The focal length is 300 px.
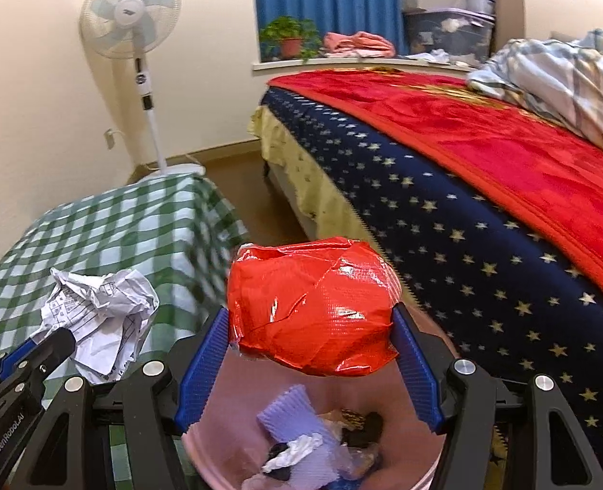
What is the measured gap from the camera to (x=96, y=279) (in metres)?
0.15

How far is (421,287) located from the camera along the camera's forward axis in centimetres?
27.2

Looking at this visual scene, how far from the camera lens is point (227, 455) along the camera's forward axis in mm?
228

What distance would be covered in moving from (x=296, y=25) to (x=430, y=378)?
75.59 inches

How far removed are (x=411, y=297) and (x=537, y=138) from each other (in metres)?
0.29

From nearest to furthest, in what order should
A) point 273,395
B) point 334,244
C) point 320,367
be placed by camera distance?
point 320,367 → point 334,244 → point 273,395

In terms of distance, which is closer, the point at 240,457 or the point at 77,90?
the point at 240,457

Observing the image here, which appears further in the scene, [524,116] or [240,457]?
[524,116]

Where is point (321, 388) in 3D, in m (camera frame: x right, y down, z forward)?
(0.030, 0.217, 0.408)

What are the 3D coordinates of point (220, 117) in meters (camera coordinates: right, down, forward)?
(-0.437, -0.680, 1.438)

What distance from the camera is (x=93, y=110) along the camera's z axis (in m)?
0.92

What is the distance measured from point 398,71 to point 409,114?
37.18 inches

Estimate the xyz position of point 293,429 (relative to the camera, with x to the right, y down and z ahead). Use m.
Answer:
(-0.013, 0.279, 0.382)

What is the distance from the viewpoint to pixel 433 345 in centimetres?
8.5

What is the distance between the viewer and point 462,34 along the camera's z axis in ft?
4.81

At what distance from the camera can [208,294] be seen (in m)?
0.38

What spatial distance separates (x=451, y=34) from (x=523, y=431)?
7.580 ft

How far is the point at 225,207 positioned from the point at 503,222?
517 millimetres

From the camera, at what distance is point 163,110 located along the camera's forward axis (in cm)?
130.0

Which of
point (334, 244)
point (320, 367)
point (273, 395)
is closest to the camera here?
point (320, 367)

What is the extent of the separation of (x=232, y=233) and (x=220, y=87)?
111.3cm

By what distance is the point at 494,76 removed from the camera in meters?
0.62

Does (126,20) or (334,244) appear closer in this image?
(334,244)
